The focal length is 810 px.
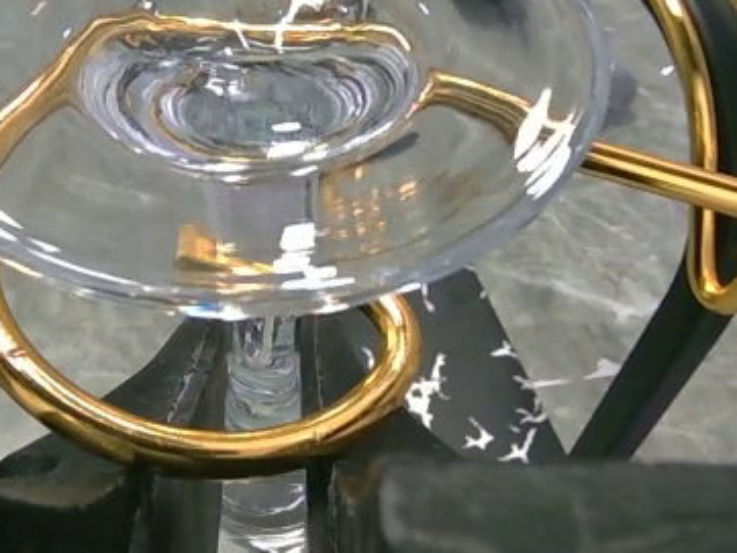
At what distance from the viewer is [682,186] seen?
130 mm

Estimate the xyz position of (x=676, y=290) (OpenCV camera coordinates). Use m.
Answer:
(0.060, 0.003, 0.162)

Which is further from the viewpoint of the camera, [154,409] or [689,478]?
[154,409]

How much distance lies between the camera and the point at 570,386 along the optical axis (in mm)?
420

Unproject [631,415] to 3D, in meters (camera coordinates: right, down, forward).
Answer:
(0.057, 0.030, 0.183)

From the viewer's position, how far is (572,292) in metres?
0.45

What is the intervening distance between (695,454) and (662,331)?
27.0cm

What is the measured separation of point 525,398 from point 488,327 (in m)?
0.04

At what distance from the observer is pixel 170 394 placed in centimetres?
9.7

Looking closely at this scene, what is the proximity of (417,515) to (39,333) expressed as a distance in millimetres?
401

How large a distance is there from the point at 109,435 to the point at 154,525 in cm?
1.5

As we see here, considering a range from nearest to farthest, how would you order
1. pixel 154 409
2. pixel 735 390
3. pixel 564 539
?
pixel 564 539
pixel 154 409
pixel 735 390

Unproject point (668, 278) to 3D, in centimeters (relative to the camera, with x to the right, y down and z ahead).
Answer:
(16.8, 0.0, 46.8)

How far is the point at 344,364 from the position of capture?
0.358 feet

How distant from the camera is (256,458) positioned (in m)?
0.08

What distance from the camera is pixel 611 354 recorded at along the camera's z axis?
435 mm

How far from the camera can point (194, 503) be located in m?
0.09

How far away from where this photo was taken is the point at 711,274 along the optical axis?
0.15 meters

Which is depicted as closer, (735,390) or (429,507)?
(429,507)

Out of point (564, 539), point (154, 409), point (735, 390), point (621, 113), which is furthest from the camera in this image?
point (621, 113)

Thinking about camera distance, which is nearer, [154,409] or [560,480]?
[560,480]

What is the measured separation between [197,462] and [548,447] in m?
0.32
